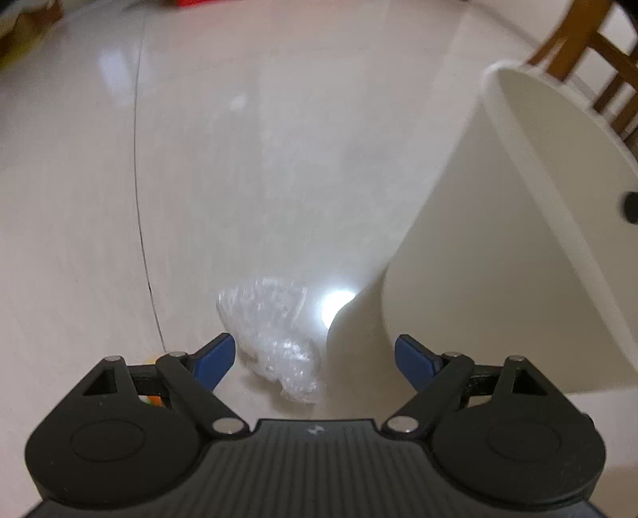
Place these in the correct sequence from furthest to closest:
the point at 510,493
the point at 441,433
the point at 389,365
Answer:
the point at 389,365 → the point at 441,433 → the point at 510,493

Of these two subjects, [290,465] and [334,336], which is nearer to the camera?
[290,465]

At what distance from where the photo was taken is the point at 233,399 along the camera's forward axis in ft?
0.98

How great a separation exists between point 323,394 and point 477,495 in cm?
28.5

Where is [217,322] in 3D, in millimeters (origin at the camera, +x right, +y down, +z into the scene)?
(-120, 58, 329)

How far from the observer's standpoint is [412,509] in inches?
1.48

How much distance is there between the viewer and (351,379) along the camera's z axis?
315 millimetres

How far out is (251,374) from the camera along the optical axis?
0.31 meters

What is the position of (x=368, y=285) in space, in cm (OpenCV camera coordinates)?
(5.6, 1.5, 36.2)

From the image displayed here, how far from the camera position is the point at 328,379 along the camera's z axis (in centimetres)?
31.2

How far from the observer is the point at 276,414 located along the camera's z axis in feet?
0.97

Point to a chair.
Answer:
[575, 41]

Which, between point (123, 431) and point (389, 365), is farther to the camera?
point (389, 365)

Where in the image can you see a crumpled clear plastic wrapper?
[275, 331]

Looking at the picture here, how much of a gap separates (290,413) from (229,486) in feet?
0.92

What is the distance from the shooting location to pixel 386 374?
322mm

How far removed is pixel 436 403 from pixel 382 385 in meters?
0.27

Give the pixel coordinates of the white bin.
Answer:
[518, 247]

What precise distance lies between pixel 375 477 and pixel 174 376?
0.07 meters

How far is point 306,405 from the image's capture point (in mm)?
303
